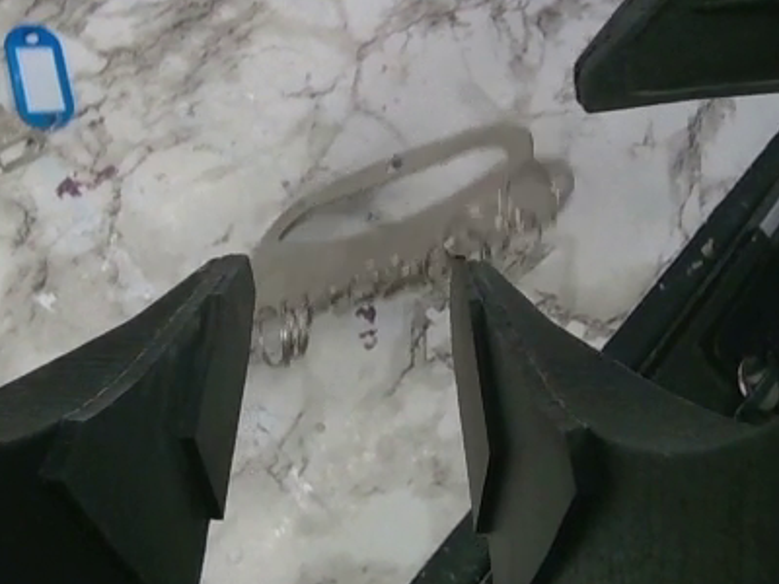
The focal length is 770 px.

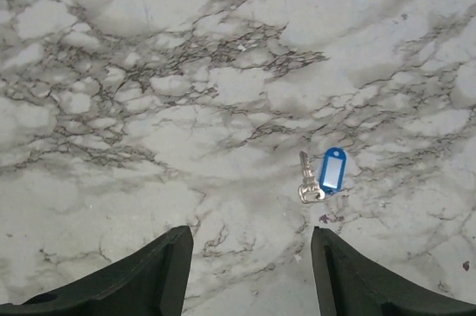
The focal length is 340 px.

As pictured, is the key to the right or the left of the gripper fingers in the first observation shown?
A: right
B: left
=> B
